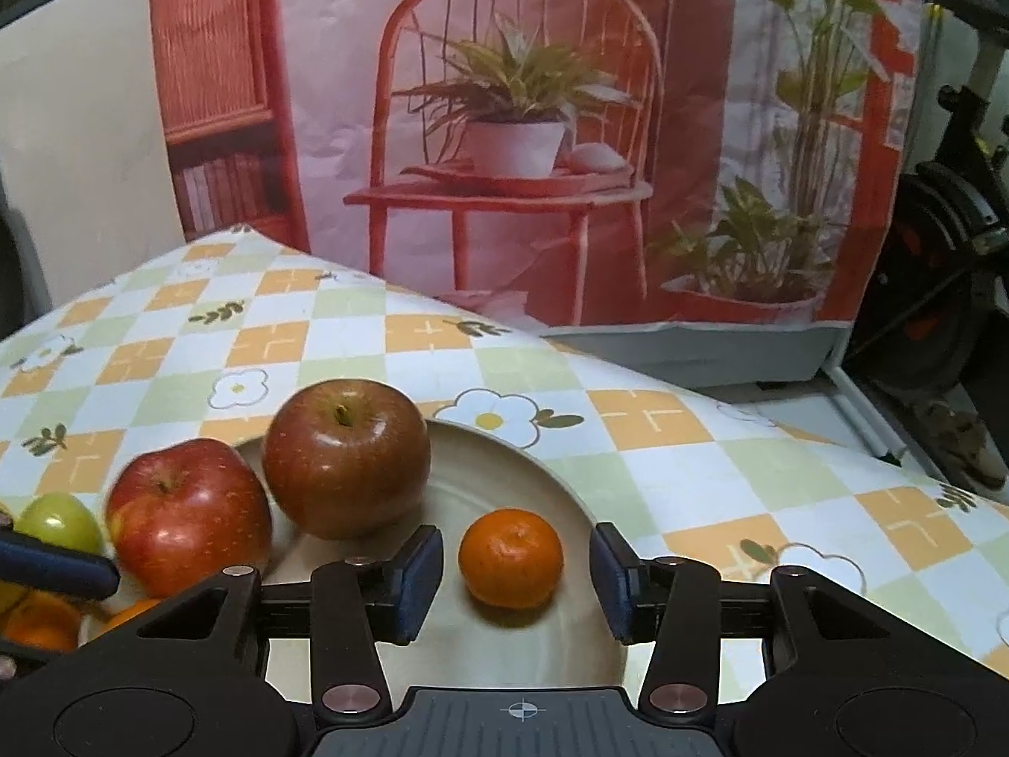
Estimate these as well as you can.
If paper is unrolled rightward across the image from beyond both, which of the green fruit at (55, 518) or the larger orange at (510, 555) vanishes under it first?
Answer: The green fruit
If the green fruit at (55, 518) were turned to face the larger orange at (510, 555), would it be facing to the left or right in the photo?
Answer: Right
